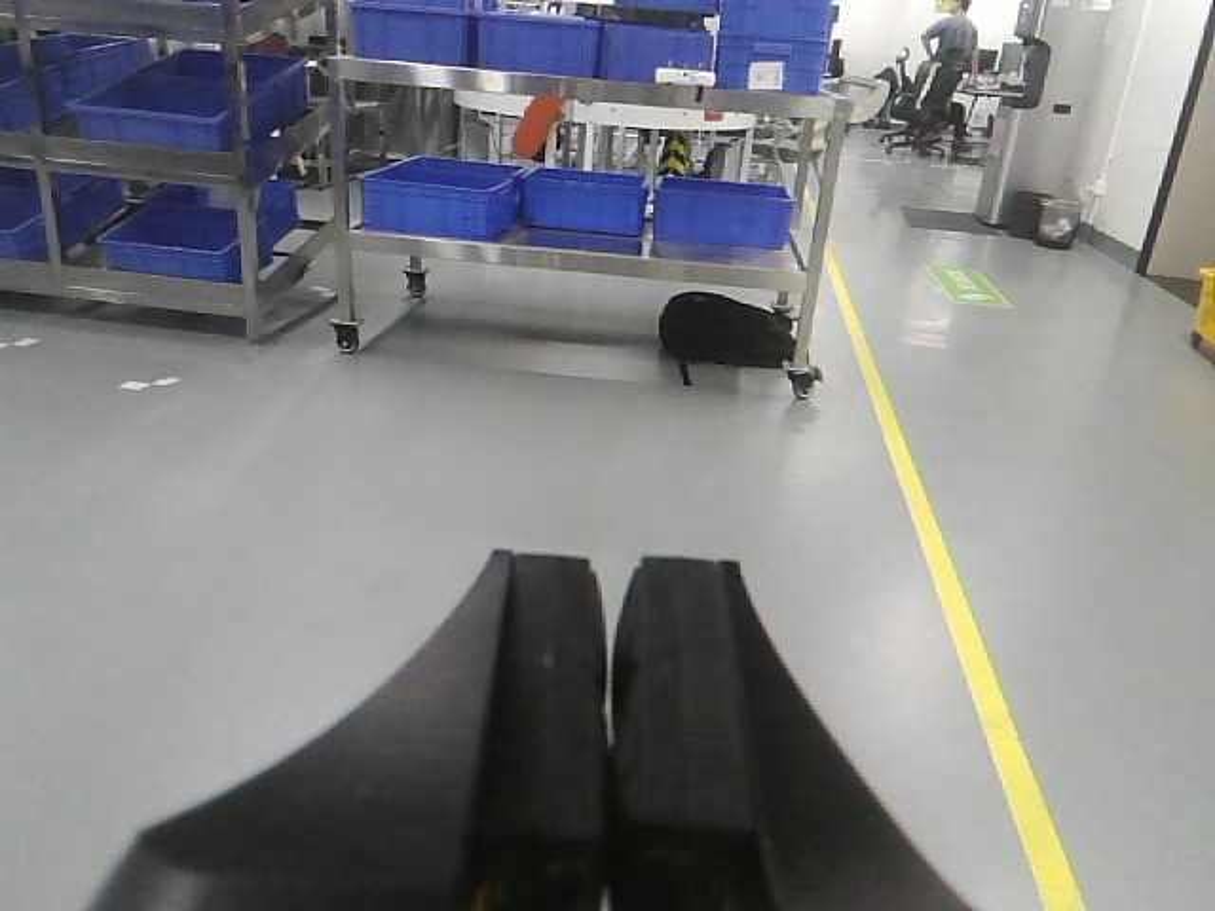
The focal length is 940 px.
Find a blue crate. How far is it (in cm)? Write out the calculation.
Position in the image: (728, 213)
Edges: (654, 208), (791, 217)
Apparent span = √((791 − 654)² + (217 − 208)²) = 137 px
Actual span ≈ 39.0 cm
Distance from the camera = focal length × actual span / apparent span = 940 × 39.0 / 137 = 267.6 cm
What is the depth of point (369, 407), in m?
2.426
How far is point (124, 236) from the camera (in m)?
2.701
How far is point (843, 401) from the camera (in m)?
2.715
